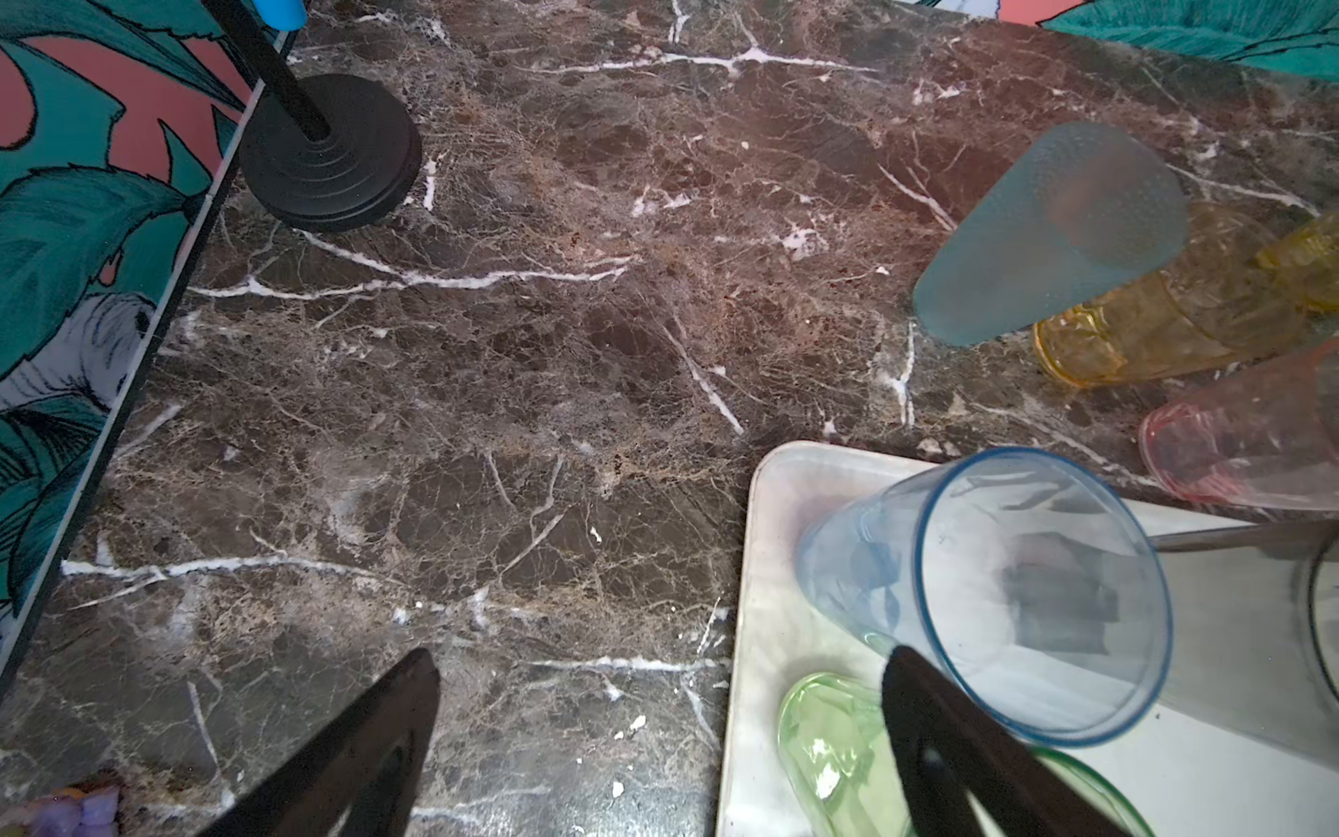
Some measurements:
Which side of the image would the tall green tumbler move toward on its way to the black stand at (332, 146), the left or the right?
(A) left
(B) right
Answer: A
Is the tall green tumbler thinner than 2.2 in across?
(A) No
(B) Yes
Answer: A
